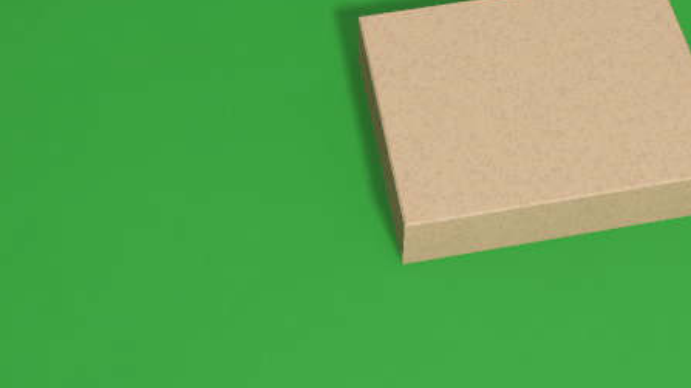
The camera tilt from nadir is 28 deg.
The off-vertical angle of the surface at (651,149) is 90 deg.
